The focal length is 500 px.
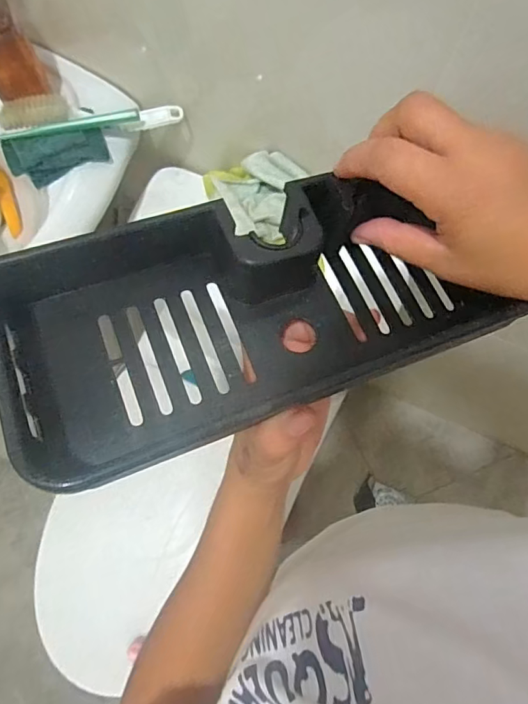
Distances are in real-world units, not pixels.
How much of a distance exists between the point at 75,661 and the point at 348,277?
80.5cm

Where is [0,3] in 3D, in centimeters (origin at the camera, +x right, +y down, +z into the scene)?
(-27.1, -36.0, 50.4)

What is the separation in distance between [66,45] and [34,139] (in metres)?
0.155

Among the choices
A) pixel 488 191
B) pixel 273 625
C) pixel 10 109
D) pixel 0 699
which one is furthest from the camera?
pixel 0 699

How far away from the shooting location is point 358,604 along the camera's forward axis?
0.771ft

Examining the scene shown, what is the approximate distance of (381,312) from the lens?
11.32 inches

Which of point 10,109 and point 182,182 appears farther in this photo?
point 182,182

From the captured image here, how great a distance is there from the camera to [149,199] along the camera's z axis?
0.713 meters

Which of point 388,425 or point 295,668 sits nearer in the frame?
point 295,668

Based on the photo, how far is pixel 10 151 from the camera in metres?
0.576

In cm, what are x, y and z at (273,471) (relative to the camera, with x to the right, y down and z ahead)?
(0.5, 6.5, 28.6)

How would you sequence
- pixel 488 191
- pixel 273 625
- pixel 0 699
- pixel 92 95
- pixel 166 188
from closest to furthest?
1. pixel 488 191
2. pixel 273 625
3. pixel 92 95
4. pixel 166 188
5. pixel 0 699

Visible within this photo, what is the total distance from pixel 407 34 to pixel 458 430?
1022 millimetres

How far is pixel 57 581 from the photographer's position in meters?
0.826

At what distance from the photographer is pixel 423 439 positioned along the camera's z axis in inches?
53.41

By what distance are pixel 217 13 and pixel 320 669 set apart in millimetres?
674

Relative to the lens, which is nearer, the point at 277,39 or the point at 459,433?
the point at 277,39

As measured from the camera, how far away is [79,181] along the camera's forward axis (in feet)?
1.900

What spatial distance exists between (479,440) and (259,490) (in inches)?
46.54

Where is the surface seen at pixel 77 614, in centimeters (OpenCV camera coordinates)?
(-29.3, 41.0, 82.6)

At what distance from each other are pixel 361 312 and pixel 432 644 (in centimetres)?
16.1

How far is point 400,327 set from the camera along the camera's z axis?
28.5 cm

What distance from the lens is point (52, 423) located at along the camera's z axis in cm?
24.2
